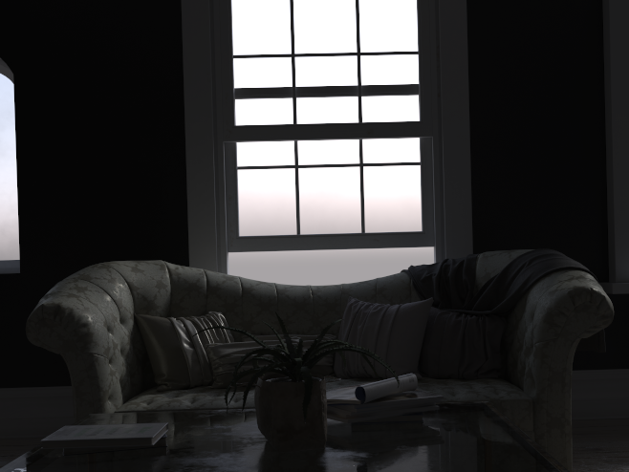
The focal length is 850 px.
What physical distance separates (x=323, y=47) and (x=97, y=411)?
2.83 metres

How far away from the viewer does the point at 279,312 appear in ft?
16.2

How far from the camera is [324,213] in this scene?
18.4ft

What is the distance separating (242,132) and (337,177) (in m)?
0.69

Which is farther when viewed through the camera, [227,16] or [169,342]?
[227,16]

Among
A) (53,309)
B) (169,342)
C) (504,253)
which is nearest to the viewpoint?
(53,309)

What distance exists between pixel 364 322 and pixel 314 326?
1.27 ft

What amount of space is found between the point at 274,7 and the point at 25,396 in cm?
303

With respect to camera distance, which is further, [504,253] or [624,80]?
[624,80]

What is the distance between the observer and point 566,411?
391 cm

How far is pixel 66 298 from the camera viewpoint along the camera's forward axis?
4.13 meters

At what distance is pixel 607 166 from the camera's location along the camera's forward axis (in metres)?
5.59

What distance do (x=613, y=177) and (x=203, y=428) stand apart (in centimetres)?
375

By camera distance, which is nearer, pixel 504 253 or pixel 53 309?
pixel 53 309

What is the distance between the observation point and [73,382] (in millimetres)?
3983

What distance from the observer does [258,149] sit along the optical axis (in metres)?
5.64

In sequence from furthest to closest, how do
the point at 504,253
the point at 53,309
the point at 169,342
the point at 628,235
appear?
the point at 628,235, the point at 504,253, the point at 169,342, the point at 53,309

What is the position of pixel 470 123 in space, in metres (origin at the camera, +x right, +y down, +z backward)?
(1.04, -0.75, -5.65)

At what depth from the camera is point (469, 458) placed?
7.07 ft

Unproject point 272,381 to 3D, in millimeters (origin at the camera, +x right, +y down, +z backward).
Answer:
(-121, 425, -2459)

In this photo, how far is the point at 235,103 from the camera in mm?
5599

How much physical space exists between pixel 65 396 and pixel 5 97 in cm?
212

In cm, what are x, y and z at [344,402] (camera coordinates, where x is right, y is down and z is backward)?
(9, 51, -258)
